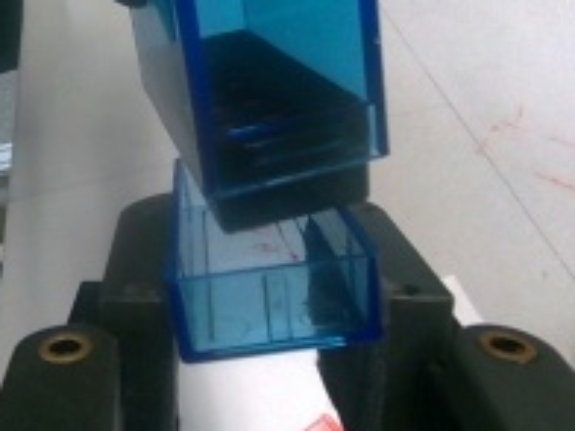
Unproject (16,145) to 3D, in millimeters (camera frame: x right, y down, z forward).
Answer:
(-130, -34, 290)

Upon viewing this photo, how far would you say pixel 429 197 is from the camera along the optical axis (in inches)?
10.02

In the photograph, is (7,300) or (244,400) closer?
(244,400)

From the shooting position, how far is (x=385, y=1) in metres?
0.349

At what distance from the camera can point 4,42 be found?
3.979ft

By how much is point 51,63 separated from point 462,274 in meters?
0.236

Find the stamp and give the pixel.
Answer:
[259,21]

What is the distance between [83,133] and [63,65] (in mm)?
61

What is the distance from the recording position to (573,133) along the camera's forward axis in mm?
274

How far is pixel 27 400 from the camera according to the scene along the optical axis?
2.35 inches

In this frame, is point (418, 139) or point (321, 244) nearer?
point (321, 244)

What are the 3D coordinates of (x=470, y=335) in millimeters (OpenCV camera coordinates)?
(20, 14, 76)

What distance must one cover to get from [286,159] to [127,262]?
0.025 metres

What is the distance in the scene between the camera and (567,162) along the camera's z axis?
0.864 ft

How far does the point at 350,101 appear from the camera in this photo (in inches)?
2.98

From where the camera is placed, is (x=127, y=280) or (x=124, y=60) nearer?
(x=127, y=280)

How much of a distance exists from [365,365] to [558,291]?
6.39 inches

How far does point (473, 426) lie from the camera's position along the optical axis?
0.219ft
